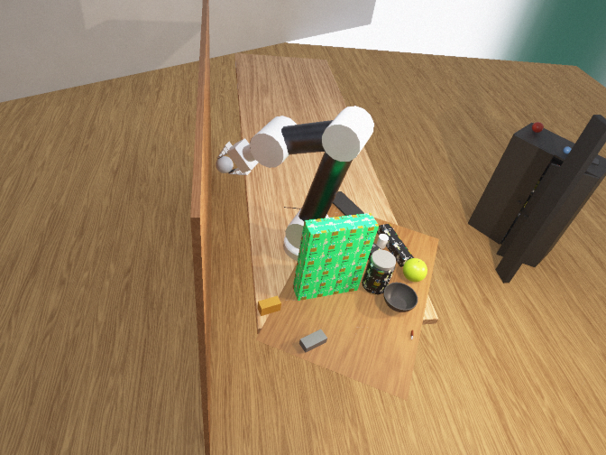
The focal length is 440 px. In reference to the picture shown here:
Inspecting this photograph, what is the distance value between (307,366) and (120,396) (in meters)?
0.880

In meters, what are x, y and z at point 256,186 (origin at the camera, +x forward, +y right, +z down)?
(1.769, -0.184, -0.165)

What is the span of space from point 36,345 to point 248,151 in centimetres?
158.6

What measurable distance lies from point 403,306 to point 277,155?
62.4 centimetres

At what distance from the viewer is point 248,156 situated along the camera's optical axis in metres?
1.355

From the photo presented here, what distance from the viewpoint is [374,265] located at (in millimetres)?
1360

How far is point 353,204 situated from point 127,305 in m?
1.390

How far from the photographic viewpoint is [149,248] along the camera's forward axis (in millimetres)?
2680

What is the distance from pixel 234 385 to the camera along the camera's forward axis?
2116mm

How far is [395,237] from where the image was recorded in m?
1.593

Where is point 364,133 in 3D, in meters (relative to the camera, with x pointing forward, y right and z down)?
(1.166, 0.165, -0.250)

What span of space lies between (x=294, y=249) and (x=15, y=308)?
1.670 meters

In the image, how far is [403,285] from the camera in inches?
56.27

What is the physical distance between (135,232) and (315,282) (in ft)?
5.881

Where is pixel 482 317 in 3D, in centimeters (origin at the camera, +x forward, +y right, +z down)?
(261.4, 107.0, 53.4)

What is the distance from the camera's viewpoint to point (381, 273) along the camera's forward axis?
1.360m

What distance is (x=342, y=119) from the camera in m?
1.155

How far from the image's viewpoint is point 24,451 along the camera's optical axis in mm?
1806
